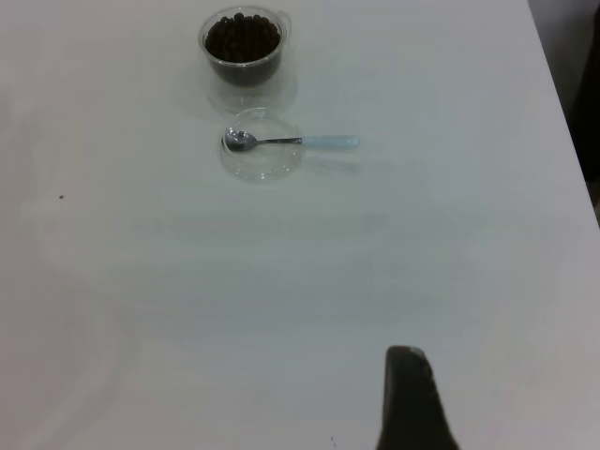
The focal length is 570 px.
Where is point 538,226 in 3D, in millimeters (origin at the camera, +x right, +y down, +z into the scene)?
(224, -3, 529)

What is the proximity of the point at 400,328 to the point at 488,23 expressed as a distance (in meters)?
0.394

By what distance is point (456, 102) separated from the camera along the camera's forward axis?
609mm

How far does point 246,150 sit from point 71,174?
178 mm

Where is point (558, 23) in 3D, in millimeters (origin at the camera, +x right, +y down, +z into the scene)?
(402, -315, 879)

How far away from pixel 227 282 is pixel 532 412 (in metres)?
0.272

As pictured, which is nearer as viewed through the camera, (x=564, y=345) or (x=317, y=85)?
(x=564, y=345)

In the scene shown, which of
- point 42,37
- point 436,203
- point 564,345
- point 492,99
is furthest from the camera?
point 42,37

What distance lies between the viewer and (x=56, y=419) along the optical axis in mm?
460

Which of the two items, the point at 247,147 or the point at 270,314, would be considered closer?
the point at 270,314

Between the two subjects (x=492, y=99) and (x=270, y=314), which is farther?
(x=492, y=99)

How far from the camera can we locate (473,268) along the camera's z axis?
51.1 cm

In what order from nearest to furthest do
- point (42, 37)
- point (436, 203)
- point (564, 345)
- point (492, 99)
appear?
point (564, 345) → point (436, 203) → point (492, 99) → point (42, 37)

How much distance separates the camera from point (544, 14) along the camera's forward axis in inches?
34.28

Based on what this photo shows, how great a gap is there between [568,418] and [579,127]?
0.616m

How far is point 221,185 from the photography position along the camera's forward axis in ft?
1.867

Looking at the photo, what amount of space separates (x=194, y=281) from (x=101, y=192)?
142mm

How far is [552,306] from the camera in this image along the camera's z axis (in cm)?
48.9

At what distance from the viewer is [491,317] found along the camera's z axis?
487mm

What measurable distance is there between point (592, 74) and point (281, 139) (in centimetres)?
53.0

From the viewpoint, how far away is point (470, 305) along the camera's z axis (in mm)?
494

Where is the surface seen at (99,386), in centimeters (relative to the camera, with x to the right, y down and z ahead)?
(-16.0, 12.9, 47.2)

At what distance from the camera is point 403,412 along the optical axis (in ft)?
0.311
